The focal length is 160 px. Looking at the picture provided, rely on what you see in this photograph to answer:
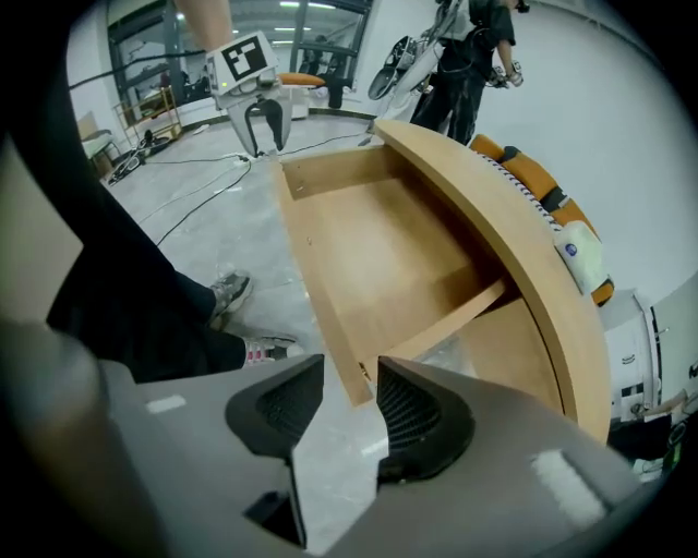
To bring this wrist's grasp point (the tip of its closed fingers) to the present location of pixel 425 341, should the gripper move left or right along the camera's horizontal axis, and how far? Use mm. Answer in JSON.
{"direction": "right", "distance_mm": 70}

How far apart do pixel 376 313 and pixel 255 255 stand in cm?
55.0

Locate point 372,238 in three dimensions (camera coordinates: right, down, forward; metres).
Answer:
(0.032, -0.060, 0.251)

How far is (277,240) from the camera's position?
24.21 inches

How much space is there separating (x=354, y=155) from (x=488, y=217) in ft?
0.822

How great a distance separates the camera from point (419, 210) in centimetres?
28.3

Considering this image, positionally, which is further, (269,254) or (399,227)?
(269,254)

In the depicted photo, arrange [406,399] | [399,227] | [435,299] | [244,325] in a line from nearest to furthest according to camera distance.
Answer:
[406,399] < [435,299] < [399,227] < [244,325]

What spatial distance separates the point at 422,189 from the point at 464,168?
0.102m

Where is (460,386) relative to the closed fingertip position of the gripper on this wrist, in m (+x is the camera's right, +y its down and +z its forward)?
(0.054, -0.006, -0.051)

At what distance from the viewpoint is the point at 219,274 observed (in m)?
0.498

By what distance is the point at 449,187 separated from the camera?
0.559 ft

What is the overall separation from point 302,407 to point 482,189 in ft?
1.083

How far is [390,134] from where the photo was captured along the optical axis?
0.228 m

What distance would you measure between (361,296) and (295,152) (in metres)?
1.348

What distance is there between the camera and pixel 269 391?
0.190ft

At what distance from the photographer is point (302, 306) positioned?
51.4 centimetres

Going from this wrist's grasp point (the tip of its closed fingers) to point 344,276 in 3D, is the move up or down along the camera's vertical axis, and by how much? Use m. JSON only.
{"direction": "up", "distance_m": 0.053}

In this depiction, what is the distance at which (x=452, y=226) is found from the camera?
10.64 inches

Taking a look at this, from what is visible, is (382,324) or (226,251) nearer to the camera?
(382,324)

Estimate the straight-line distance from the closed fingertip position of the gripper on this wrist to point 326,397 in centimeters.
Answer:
41.5

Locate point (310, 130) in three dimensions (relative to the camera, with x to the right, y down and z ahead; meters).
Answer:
(-0.434, -1.538, 1.362)

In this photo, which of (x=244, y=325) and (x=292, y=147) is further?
(x=292, y=147)

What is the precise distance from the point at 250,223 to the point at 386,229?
634 millimetres

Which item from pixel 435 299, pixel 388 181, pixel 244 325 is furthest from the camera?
pixel 244 325

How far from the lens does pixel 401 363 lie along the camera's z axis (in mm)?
90

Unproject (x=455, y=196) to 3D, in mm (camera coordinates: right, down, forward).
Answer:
(125, -96, 168)
